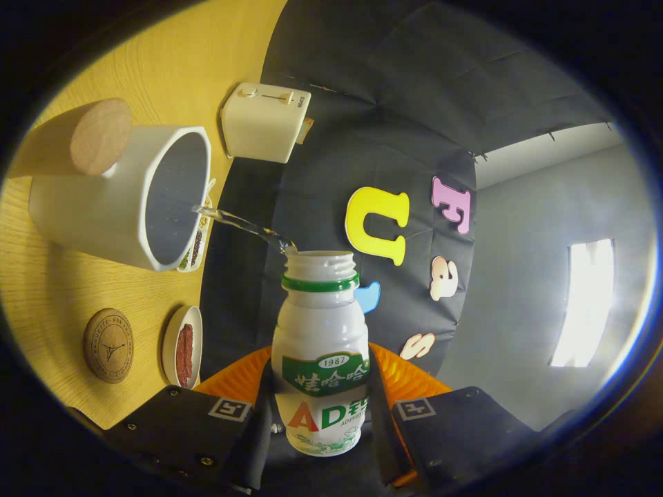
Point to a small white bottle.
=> (320, 331)
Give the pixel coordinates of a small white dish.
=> (184, 347)
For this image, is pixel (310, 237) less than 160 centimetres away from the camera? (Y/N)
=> Y.
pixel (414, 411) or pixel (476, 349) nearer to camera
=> Pixel (414, 411).
